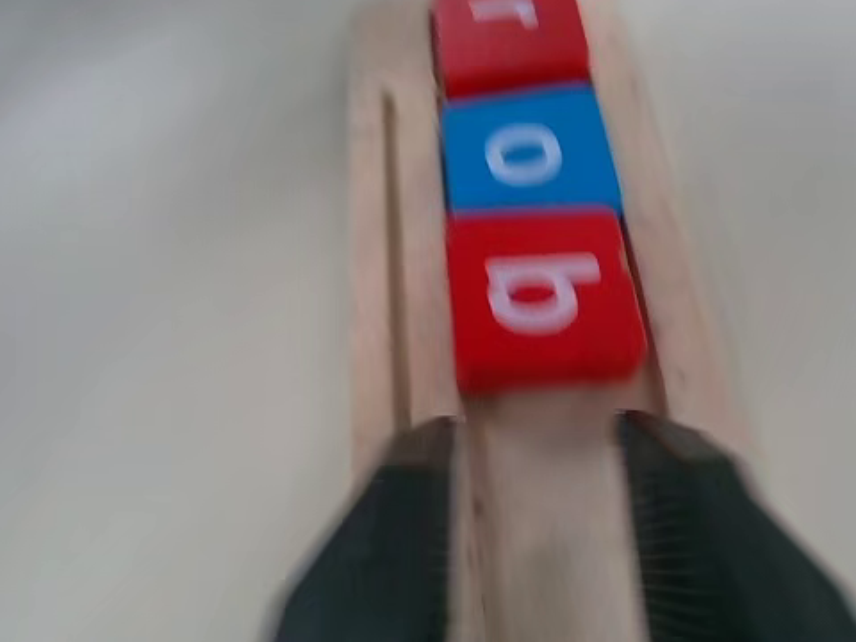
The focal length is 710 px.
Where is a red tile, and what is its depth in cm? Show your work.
Pixel: (543, 298)
Endpoints: (451, 306), (634, 291)
Size in pixels = √((634 - 451)² + (306 - 291)²) = 184 px
Actual size ≈ 3.0 cm
Distance = focal length × actual size / size in pixels = 710 × 3.0 / 184 = 11.6 cm
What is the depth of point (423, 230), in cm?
13.6
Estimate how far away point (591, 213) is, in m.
0.122
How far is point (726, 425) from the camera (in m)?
0.117
